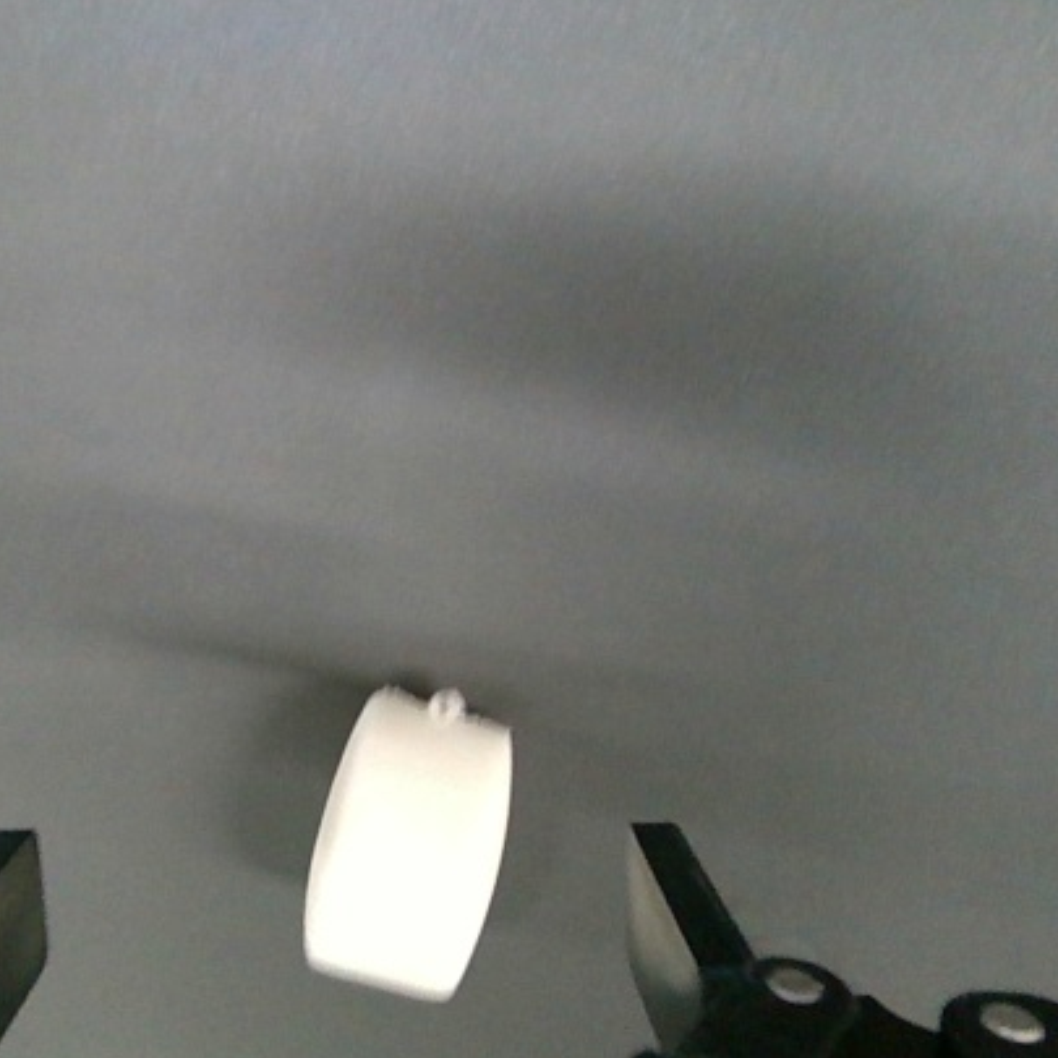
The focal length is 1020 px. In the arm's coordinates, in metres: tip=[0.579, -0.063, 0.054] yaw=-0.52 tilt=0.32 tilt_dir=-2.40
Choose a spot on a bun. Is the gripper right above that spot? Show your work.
Bun: pixel (411, 845)
Where the gripper would land: (374, 726)
Offset right in the picture ~ 0.009 m
Offset up in the picture ~ -0.017 m
Picture right, in the arm's axes = (cos(yaw), sin(yaw)) = (cos(-0.52), sin(-0.52)) = (0.868, -0.497)
Picture up, in the arm's axes = (-sin(yaw), cos(yaw)) = (0.497, 0.868)
Move = offset right * picture right + offset up * picture up = 0.009 * (0.868, -0.497) + (-0.017) * (0.497, 0.868) = (-0.001, -0.019) m
New position = tip + move = (0.579, -0.063) + (-0.001, -0.019) = (0.578, -0.082) m
Length of the move = sqrt((-0.001)**2 + (-0.019)**2) = 0.019 m
Lined up (within 0.02 m)? 0.019 < 0.02, so yes
